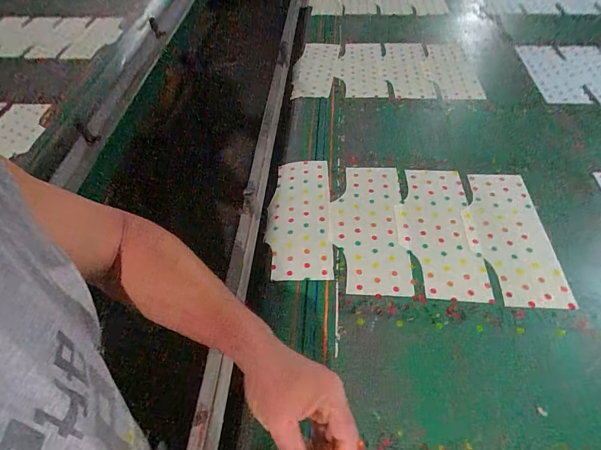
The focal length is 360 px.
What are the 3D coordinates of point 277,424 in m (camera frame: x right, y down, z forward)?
(-0.022, 0.187, 0.334)

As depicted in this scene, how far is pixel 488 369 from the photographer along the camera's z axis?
1.581 ft

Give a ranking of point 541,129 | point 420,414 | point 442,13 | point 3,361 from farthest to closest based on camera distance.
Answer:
point 442,13, point 541,129, point 420,414, point 3,361

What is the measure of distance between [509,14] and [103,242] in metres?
1.398

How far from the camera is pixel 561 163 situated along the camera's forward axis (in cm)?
100.6

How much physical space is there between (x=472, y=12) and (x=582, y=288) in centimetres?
120.5

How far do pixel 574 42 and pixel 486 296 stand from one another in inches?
42.50

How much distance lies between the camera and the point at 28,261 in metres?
0.260

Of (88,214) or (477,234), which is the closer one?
(88,214)

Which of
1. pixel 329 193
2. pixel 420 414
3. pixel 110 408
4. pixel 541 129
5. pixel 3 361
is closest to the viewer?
pixel 3 361

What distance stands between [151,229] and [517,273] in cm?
55.7

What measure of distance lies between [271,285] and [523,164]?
0.823m

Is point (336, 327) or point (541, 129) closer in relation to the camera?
point (336, 327)

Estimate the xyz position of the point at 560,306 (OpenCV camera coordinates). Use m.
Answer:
(0.394, 0.124, 0.542)

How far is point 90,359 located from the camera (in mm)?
306

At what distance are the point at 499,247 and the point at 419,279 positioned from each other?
164mm

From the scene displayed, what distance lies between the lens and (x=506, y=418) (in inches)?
17.53

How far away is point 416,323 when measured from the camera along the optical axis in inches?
20.82

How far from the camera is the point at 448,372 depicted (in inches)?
19.00

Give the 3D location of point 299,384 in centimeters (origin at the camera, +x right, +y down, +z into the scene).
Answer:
(-0.1, 15.4, 34.5)

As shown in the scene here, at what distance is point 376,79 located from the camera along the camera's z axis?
3.881ft

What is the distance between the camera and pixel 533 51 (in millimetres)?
1071

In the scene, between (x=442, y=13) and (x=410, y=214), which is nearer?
(x=410, y=214)
